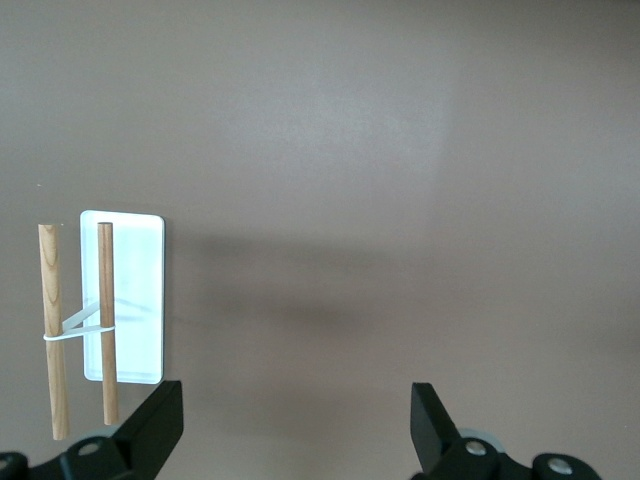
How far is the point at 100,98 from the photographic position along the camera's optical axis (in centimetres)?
48.8

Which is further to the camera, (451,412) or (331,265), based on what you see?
(451,412)

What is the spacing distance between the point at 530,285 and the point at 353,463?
0.372 metres

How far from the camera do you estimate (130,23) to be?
0.474 meters

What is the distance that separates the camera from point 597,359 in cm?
56.8

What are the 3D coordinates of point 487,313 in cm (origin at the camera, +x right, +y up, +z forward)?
(23.4, -9.9, 55.1)

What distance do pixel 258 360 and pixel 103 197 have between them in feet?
1.000

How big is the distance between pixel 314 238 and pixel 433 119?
22.1 centimetres

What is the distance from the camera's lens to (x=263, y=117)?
0.497 meters

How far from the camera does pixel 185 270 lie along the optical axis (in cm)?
52.8

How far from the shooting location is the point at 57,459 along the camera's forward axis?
10.5 cm

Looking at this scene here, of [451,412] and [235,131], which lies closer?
[235,131]

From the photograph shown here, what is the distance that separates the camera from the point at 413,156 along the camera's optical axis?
1.676 ft

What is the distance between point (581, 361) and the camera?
0.568 metres

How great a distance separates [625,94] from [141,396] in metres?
0.783

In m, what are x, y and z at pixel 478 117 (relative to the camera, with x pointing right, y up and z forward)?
(0.203, 0.166, 0.505)

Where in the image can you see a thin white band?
[75,331]

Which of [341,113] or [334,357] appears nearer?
[341,113]
